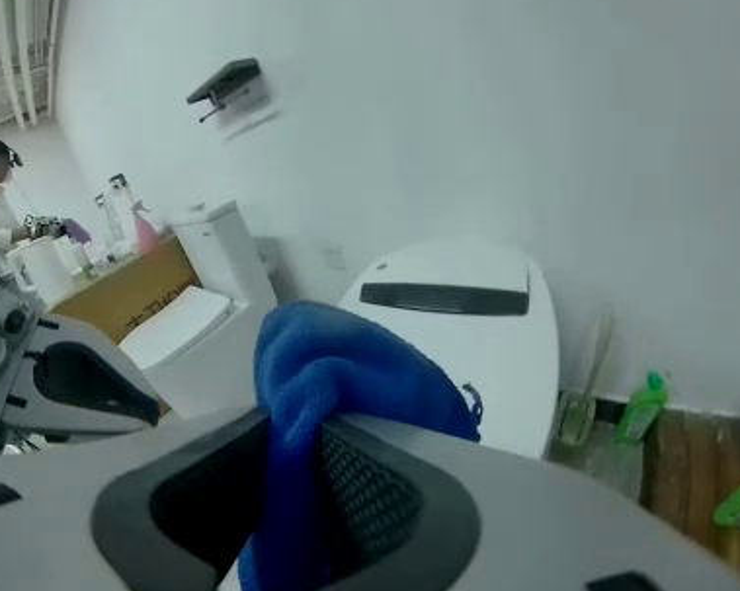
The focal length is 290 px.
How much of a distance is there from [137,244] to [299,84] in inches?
38.85

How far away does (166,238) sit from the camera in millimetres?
1017

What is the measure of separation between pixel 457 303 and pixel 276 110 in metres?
0.713

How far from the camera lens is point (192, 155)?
1044 millimetres

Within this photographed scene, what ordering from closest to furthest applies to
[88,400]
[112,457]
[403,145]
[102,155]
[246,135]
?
[112,457]
[88,400]
[403,145]
[246,135]
[102,155]

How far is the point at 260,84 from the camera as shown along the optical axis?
0.688m

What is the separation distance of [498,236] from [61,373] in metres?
0.736

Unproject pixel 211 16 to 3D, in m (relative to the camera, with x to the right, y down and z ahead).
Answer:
(-0.439, -0.868, 0.590)

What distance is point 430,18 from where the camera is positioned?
1.423 ft

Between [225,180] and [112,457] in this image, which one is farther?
[225,180]

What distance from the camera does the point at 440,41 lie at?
1.500 feet

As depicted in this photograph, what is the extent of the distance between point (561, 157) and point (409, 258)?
362 mm

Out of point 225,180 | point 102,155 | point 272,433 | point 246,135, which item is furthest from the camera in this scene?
point 102,155

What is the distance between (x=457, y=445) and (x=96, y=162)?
3.502 meters

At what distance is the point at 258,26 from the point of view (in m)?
0.570

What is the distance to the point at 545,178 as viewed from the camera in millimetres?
527

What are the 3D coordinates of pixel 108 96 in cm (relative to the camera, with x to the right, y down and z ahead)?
(-161.1, -128.1, 115.3)

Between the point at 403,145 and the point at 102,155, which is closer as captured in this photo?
the point at 403,145

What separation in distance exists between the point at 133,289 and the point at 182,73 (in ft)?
2.901

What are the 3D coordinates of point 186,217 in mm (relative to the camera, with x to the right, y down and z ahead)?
(-622, -266, 858)

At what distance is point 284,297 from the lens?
129.0cm

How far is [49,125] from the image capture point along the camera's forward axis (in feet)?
6.964

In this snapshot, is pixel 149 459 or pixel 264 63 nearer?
pixel 149 459
